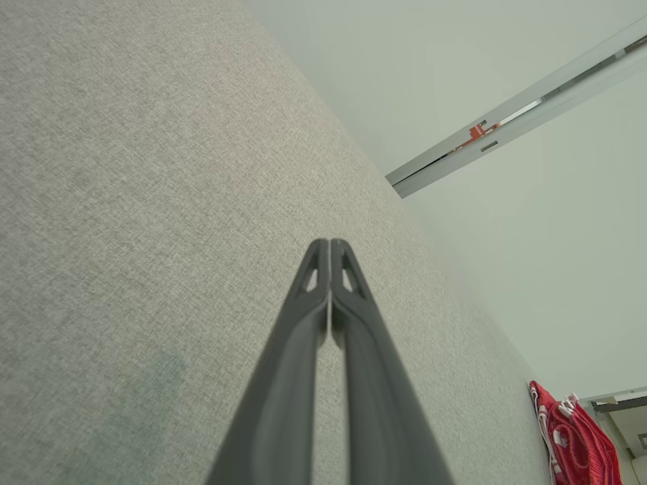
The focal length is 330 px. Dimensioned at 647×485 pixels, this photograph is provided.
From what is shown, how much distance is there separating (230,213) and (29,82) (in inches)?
4.52

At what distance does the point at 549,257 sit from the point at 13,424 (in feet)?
3.13

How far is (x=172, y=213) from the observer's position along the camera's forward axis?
0.567 feet

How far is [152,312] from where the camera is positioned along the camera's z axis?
0.15 meters

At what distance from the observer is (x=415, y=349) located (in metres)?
0.29

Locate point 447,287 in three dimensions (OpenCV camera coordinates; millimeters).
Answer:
(161, 58, 429)

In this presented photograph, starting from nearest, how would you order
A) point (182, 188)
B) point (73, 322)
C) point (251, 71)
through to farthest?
point (73, 322) → point (182, 188) → point (251, 71)

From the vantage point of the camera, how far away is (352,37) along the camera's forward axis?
0.61m

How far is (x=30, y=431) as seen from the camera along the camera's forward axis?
0.355 ft

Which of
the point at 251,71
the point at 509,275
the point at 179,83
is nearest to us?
the point at 179,83

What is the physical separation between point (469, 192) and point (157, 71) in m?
0.70

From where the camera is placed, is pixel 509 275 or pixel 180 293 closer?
pixel 180 293

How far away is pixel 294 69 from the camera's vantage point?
1.231 feet

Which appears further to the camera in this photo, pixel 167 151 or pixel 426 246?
pixel 426 246

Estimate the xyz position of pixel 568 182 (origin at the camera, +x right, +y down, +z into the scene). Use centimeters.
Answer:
(51.8, -12.8, 68.2)

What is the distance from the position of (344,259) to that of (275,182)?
0.537 feet

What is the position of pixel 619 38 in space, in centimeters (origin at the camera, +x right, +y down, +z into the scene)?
(50.0, -34.3, 51.9)

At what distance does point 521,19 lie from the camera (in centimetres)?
53.6

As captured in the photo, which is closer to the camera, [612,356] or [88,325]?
[88,325]

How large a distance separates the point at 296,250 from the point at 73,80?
159mm

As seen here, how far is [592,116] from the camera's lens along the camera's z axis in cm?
60.2

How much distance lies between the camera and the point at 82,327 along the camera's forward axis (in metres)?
0.13

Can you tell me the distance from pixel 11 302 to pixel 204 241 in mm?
85
